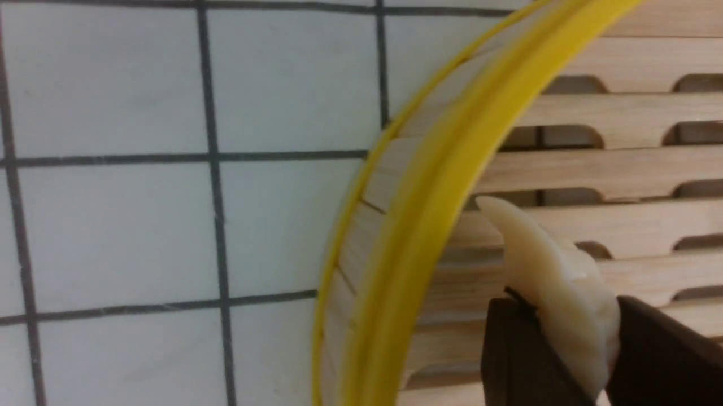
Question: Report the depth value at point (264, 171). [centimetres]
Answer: 14.9 centimetres

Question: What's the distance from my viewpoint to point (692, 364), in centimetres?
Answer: 9.0 centimetres

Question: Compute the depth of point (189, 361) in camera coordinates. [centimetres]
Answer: 14.7 centimetres

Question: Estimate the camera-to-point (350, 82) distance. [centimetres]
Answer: 15.3 centimetres

